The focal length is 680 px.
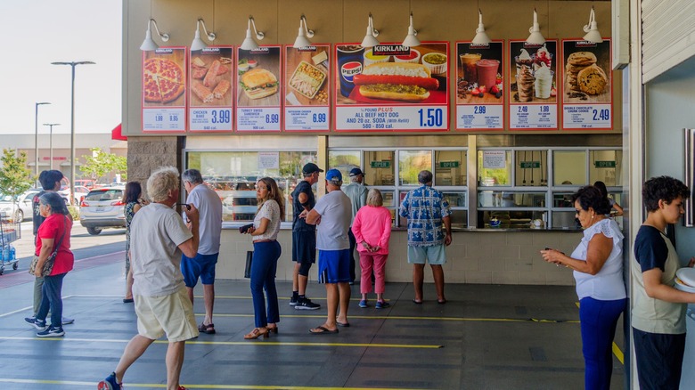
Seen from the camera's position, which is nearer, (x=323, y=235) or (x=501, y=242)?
(x=323, y=235)

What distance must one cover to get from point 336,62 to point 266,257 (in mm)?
5213

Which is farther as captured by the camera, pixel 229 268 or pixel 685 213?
pixel 229 268

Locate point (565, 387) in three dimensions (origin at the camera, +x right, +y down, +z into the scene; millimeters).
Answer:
(1876, 1662, 5871)

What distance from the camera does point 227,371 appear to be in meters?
6.43

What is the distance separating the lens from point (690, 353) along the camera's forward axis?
4.39 meters

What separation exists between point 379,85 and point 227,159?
3.05 meters

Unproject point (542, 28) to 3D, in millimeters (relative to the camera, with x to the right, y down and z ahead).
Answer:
(3265, -2801, 11430)

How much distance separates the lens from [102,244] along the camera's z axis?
68.0ft

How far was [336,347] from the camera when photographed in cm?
730

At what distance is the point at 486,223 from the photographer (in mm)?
11711

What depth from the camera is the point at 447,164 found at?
1180cm

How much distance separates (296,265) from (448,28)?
16.1 feet

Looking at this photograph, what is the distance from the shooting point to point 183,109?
1210 centimetres

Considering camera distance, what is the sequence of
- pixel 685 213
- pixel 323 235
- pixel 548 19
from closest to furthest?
pixel 685 213
pixel 323 235
pixel 548 19

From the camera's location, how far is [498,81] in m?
11.5

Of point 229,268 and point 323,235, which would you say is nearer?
point 323,235

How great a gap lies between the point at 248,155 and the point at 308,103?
1481mm

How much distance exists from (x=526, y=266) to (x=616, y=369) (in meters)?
4.95

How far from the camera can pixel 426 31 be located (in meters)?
11.6

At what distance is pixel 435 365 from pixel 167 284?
2768mm

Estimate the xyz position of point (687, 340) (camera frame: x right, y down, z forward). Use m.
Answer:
(2.22, 0.95, 4.46)

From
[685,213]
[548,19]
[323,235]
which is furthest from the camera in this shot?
[548,19]
